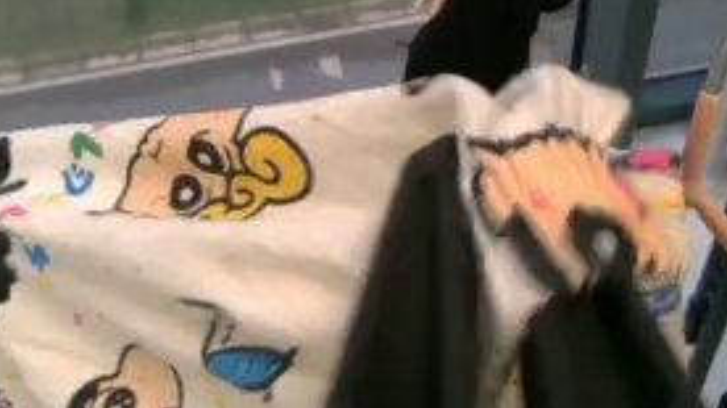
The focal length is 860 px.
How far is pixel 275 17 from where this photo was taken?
58.55 inches

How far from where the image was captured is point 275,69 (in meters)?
1.577

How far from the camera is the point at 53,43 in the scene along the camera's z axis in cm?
141.7

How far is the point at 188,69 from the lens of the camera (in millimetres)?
1526

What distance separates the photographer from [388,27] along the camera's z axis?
5.182ft

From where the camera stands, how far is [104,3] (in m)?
1.382

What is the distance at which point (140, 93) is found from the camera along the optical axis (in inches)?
60.48
